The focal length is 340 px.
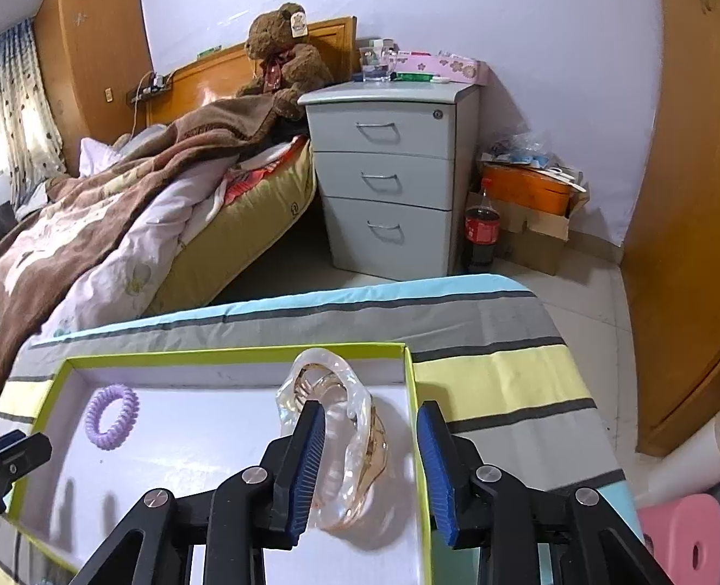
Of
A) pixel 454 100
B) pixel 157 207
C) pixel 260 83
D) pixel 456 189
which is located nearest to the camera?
pixel 157 207

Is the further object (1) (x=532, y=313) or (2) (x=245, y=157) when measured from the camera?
(2) (x=245, y=157)

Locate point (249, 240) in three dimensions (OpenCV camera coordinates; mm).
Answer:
(-267, -131, 778)

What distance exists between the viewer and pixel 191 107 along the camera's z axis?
141.8cm

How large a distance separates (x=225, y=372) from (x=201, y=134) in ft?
2.794

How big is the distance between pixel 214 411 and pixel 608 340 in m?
1.005

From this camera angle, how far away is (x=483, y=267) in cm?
97.6

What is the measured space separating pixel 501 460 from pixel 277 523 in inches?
5.24

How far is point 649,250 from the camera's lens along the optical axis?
28.08 inches

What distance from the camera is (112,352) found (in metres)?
0.237

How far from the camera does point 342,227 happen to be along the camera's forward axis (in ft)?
3.237

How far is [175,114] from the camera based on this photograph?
1.480m

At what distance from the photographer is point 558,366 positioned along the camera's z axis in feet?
0.613

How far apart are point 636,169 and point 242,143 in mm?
1259

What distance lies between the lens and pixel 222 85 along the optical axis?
4.165 feet

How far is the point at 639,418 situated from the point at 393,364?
2.652 ft

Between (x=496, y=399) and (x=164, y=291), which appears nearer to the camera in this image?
(x=496, y=399)

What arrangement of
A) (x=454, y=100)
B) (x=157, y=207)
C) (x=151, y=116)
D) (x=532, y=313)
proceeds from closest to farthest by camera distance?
(x=532, y=313)
(x=157, y=207)
(x=454, y=100)
(x=151, y=116)

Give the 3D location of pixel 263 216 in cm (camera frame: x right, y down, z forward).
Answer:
(-24.0, -19.4, 79.9)

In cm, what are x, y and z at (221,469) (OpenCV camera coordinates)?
(-7.8, 9.7, 15.7)

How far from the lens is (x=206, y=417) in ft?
0.600

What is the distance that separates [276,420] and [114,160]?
1.627m

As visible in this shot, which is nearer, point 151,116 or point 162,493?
point 162,493
